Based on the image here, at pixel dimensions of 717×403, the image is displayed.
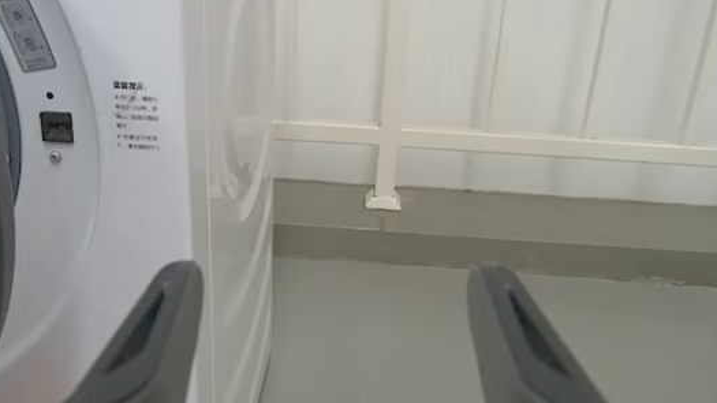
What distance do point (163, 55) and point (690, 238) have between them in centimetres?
116.6

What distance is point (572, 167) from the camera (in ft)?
4.646

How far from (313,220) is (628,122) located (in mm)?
652

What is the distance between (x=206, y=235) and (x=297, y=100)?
84.2 centimetres

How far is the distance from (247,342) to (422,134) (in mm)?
649

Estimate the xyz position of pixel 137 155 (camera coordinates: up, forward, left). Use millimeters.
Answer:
(30, 425, 145)

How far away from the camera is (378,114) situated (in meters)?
1.307

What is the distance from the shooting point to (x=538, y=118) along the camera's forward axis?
1.346 metres

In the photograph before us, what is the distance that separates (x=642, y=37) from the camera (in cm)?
128.2

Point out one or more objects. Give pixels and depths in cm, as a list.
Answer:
- white railing [684, 150]: 127.7 cm

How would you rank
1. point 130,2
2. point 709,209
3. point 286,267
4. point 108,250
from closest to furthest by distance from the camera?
point 130,2 → point 108,250 → point 286,267 → point 709,209

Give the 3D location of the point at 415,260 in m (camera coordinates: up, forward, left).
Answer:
(-0.104, 1.218, -0.097)

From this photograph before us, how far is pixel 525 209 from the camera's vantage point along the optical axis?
4.504 feet

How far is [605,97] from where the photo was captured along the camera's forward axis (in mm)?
1327

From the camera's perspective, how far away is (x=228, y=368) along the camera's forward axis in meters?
0.616

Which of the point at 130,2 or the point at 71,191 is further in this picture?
the point at 71,191

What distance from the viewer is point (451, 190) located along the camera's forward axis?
143.8 cm

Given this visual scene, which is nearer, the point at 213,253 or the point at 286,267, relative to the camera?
the point at 213,253
